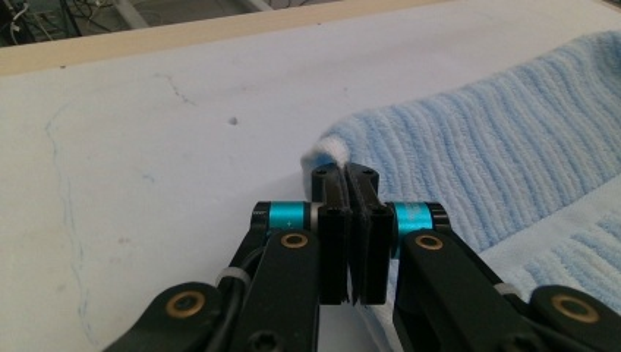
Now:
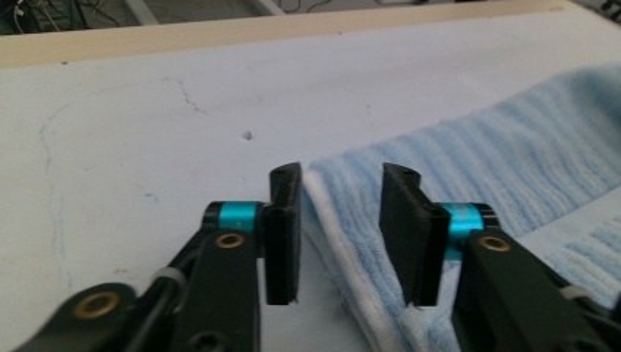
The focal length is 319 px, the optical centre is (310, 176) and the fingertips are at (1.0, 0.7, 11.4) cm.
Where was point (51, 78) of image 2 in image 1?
[52, 81]
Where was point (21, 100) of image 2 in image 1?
[26, 102]
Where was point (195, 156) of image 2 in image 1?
[186, 141]
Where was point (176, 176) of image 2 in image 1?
[170, 160]
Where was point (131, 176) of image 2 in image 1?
[129, 162]
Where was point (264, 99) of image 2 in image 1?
[248, 88]
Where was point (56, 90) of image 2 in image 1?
[57, 91]
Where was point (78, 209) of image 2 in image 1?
[84, 191]
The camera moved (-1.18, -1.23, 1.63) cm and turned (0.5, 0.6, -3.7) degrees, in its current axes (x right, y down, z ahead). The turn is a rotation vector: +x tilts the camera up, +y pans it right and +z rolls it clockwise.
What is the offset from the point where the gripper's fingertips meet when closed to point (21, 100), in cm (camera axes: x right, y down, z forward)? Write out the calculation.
Match in image 1: (26, 102)
Lens distortion: small
With the camera's turn undone = (26, 102) rotated by (-0.5, -0.6, 3.7) degrees = (26, 86)
Parallax in y = 86 - 100 = -14 px
Pixels from centre = 86 - 176 = -90 px
Depth = (focal length · move down - pixels from centre · move ahead) / parallax = (319 · (-1.23) - (-90) · 1.63) / (-14) = (-392.37 - (-146.7)) / (-14) = -245.67 / (-14) = 17.5 cm
Right of the camera = (x - centre x) · depth / focal length = (21 - 310) · 17.5 / 319 = -15.9 cm
Down from the camera = (y - centre y) · depth / focal length = (100 - 176) · 17.5 / 319 = -4.2 cm
Offset = (right, down, depth) - fingertips = (-15.9, -4.2, 17.5) - (1.0, 0.7, 11.4) = (-16.9, -4.9, 6.1) cm
Would closing now pinch that exact spot? no
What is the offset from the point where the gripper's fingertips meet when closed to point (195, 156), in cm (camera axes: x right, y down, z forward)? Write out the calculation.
Match in image 1: (186, 141)
Lens distortion: small
With the camera's turn undone = (186, 141) rotated by (-0.5, -0.6, 3.7) degrees = (185, 136)
Parallax in y = 136 - 156 = -20 px
Pixels from centre = 136 - 176 = -40 px
Depth = (focal length · move down - pixels from centre · move ahead) / parallax = (319 · (-1.23) - (-40) · 1.63) / (-20) = (-392.37 - (-65.2)) / (-20) = -327.17 / (-20) = 16.4 cm
Right of the camera = (x - centre x) · depth / focal length = (195 - 310) · 16.4 / 319 = -5.9 cm
Down from the camera = (y - centre y) · depth / focal length = (156 - 176) · 16.4 / 319 = -1.0 cm
Offset = (right, down, depth) - fingertips = (-5.9, -1.0, 16.4) - (1.0, 0.7, 11.4) = (-6.9, -1.7, 5.0) cm
Would closing now pinch that exact spot? no
